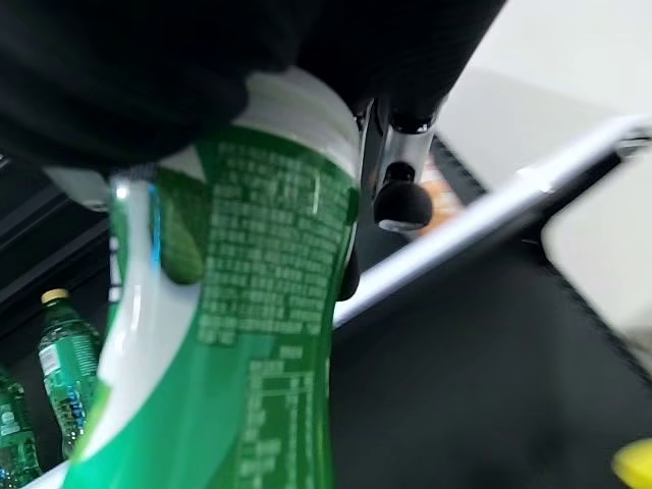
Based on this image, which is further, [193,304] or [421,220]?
[421,220]

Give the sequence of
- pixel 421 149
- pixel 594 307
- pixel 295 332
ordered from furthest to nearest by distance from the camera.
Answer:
pixel 594 307, pixel 421 149, pixel 295 332

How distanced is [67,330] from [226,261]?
16.14 inches

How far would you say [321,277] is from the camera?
6.5 cm

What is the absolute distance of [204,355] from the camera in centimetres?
5.2

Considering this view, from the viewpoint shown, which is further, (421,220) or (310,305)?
(421,220)

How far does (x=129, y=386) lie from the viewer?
51mm

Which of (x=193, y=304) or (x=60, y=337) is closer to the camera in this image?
(x=193, y=304)

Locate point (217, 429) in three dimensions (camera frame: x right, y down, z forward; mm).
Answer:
(-15, 27, 51)

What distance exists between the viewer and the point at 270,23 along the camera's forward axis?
4.7 cm

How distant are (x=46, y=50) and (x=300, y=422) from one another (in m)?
0.067

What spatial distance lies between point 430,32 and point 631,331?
1.239 ft

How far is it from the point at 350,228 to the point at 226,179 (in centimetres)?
2.9

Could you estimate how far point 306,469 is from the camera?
0.060 meters

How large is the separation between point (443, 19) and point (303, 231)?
0.159 ft

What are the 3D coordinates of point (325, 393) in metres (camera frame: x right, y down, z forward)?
(0.003, 0.029, 0.071)

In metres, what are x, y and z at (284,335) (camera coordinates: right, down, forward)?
(-0.005, 0.014, 0.058)

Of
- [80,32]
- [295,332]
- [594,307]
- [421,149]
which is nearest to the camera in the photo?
[80,32]

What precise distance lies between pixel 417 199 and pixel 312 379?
3.31 inches

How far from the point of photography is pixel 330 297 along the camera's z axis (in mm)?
67

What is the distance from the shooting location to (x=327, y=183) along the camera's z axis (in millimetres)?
64

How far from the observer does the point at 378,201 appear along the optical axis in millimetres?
123

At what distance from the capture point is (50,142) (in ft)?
0.167
